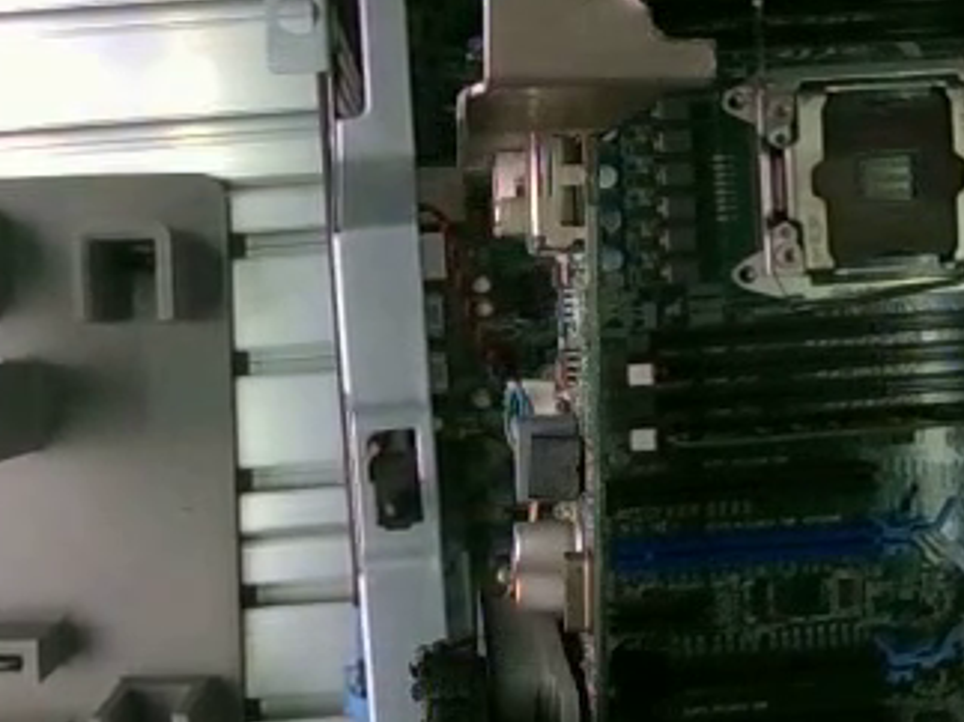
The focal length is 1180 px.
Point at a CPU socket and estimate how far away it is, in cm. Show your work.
Location: (887, 159)
Endpoints: (878, 64), (890, 287)
Apparent span = √((890 − 878)² + (287 − 64)²) = 223 px
Real span ≈ 7.2 cm
Distance from the camera = focal length × real span / apparent span = 1180 × 7.2 / 223 = 38.1 cm
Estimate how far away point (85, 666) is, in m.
0.396
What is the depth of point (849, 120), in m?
0.376
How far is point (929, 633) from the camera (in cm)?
38.5
